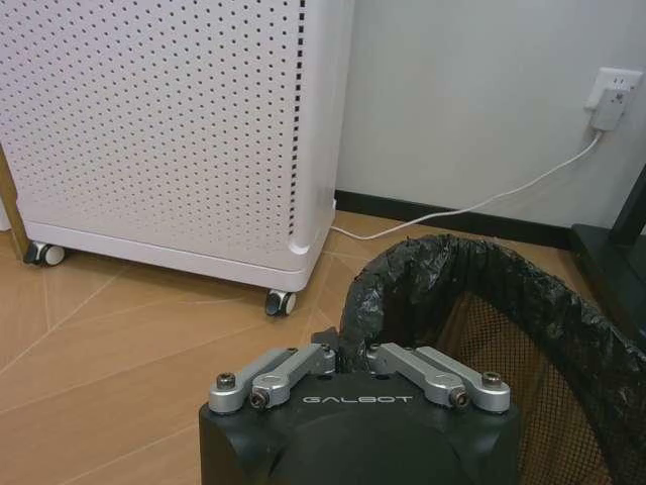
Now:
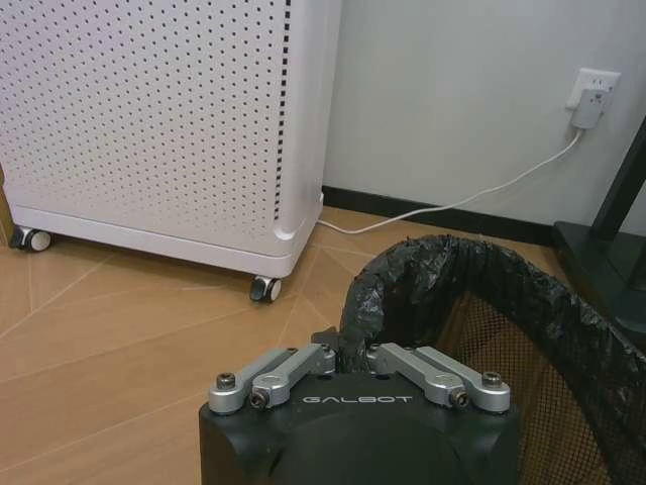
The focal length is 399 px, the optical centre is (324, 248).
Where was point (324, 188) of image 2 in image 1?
[337, 193]
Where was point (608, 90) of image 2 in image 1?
[629, 90]
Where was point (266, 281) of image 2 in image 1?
[281, 295]
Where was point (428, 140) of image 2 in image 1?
[442, 143]
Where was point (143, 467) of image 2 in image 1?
out of view
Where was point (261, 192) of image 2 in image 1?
[276, 208]
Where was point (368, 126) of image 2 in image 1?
[380, 130]
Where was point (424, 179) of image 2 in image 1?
[437, 182]
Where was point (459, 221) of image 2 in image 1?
[474, 224]
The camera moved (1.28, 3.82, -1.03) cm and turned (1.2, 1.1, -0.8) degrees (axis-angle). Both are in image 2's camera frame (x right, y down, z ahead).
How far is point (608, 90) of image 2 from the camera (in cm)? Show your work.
In image 1: (629, 90)
Lens distortion: small
Without the rotation = (629, 90) rotated by (-1.2, -1.1, 0.8) degrees = (617, 106)
Shift in y = 106 − 90 = 16 px
Pixels from centre = 106 − 248 = -142 px
Depth = (focal length × move down − pixels from centre × move ahead) ÷ shift = (399 × 3.82 − (-142) × (-1.03)) ÷ 16 = (1524.18 − 146.26) ÷ 16 = 1377.92 ÷ 16 = 86.1 cm
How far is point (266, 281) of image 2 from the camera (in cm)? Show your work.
In image 1: (281, 295)
Lens distortion: small
Without the rotation = (281, 295) rotated by (-1.2, -1.1, 0.8) degrees = (272, 303)
Shift in y = 303 − 281 = 22 px
Pixels from centre = 303 − 248 = 55 px
Depth = (focal length × move down − pixels from centre × move ahead) ÷ shift = (399 × 3.82 − 55 × (-1.03)) ÷ 22 = (1524.18 − (-56.65)) ÷ 22 = 1580.83 ÷ 22 = 71.9 cm
